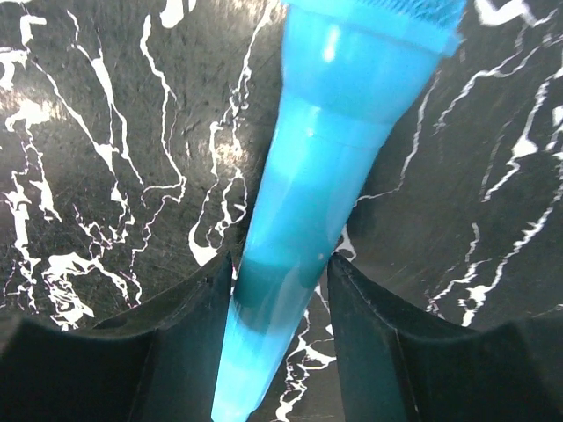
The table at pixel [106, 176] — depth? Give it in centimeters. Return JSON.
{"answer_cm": 15.6}
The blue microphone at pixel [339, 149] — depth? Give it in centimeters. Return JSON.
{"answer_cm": 10.1}
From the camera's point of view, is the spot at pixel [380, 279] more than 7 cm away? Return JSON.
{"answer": true}
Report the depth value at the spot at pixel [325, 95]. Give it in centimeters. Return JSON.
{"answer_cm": 9.2}
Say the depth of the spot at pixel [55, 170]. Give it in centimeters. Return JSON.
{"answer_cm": 15.7}
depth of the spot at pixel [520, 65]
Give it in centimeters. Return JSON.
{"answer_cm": 12.0}
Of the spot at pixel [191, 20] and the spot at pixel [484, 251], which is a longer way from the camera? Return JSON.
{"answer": "spot at pixel [484, 251]"}
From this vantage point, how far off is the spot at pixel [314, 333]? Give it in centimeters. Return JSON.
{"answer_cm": 18.6}
